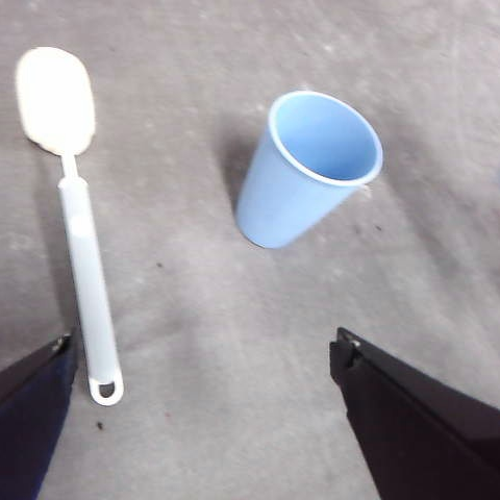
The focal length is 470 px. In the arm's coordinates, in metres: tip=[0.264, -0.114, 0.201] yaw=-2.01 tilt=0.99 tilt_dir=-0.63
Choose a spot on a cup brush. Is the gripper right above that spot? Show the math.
Cup brush: pixel (78, 240)
Going straight down, the gripper lands at: (121, 470)
Gap right in the image ~ -0.047 m
Gap up in the image ~ 0.143 m
Image right, in the arm's axes = (cos(yaw), sin(yaw)) = (cos(-2.01), sin(-2.01)) = (-0.425, -0.905)
Image up, in the arm's axes = (-sin(yaw), cos(yaw)) = (0.905, -0.425)
Move = gap right * image right + gap up * image up = -0.047 * (-0.425, -0.905) + 0.143 * (0.905, -0.425) = (0.149, -0.018) m
Target = tip + move = (0.264, -0.114) + (0.149, -0.018) = (0.413, -0.132) m
Length of the move = sqrt(0.149**2 + (-0.018)**2) = 0.150 m
Lined up (within 0.02 m)? 0.150 >= 0.02, so no
